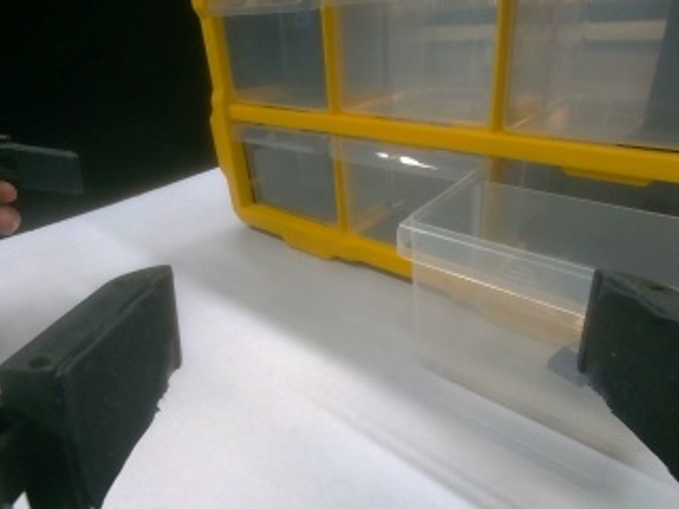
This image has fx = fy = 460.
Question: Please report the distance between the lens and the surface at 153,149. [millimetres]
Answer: Depth: 577 millimetres.

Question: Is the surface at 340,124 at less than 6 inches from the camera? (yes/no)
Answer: No

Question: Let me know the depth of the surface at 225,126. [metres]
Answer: Roughly 0.408 metres from the viewpoint.

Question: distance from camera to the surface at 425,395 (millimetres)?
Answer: Roughly 253 millimetres.

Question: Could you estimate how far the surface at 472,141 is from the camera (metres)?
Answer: The depth is 0.265 metres.

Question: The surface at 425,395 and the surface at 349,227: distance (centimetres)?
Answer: Estimated: 16.0 centimetres.

